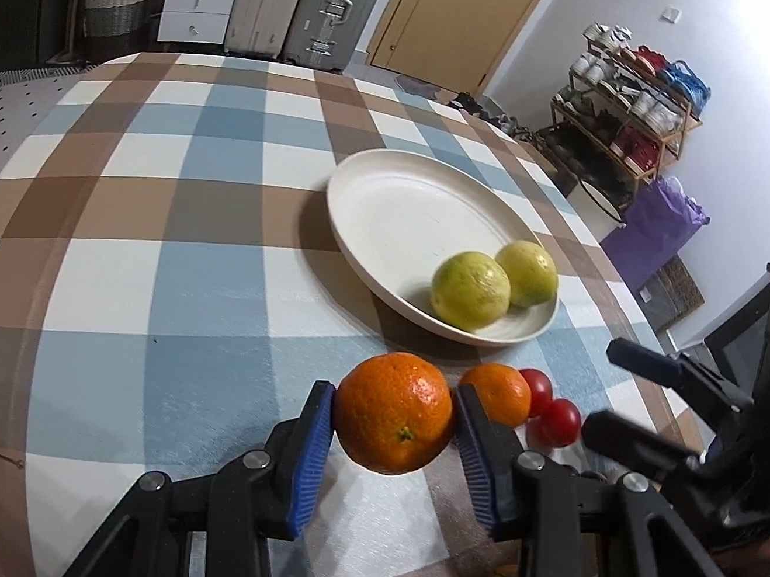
If the robot kept only the right half of the image, would the part of the shoe rack located at 671,150 still be visible?
yes
Is it false that the shoe rack located at 671,150 sits left of the photo's centre?
yes
